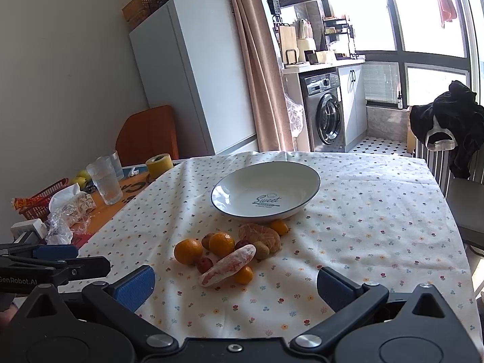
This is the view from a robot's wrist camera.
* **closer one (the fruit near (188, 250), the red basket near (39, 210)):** the fruit
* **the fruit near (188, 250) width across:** 1.7 inches
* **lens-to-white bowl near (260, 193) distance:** 20.3 inches
